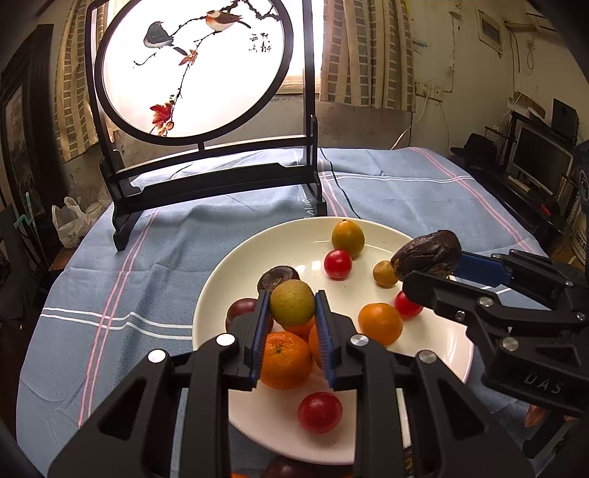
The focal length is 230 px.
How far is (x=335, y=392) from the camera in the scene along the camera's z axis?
0.487 feet

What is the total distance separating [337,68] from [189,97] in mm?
716

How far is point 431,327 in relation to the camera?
18.1 centimetres

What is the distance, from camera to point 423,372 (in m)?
0.06

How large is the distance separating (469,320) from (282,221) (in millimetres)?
290

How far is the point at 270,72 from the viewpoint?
10.25 inches

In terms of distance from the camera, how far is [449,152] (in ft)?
3.28

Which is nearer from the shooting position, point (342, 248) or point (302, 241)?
point (342, 248)

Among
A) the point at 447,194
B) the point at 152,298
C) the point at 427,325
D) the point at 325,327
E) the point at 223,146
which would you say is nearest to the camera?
the point at 325,327

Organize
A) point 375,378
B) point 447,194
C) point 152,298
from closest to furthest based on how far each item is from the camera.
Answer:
point 375,378, point 152,298, point 447,194

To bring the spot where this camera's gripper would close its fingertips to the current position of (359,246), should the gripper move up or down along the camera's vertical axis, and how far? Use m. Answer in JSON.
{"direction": "up", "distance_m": 0.030}

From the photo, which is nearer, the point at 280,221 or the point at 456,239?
the point at 456,239

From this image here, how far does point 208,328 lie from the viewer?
175mm

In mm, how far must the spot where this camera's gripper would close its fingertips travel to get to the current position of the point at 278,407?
93

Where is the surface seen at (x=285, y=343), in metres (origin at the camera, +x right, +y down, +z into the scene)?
(-0.004, 0.072, 0.148)

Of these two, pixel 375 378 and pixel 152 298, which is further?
pixel 152 298

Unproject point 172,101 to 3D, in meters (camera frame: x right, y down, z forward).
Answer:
(-0.171, -0.202, 0.247)

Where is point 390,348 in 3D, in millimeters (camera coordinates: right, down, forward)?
(89, 96, 173)

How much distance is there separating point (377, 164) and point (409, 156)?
14.5 cm

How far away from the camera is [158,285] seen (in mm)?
236

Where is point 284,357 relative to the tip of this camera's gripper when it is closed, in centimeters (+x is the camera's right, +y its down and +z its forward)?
(-0.4, 4.5, 1.0)

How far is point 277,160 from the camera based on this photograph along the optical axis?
49.7 cm

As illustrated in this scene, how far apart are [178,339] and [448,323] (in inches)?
10.59

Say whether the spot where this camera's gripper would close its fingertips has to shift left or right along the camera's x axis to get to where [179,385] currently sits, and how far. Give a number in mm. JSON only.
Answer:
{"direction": "left", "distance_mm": 41}

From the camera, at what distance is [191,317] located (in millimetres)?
213

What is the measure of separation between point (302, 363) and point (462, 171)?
617 millimetres

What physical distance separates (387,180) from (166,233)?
42.9cm
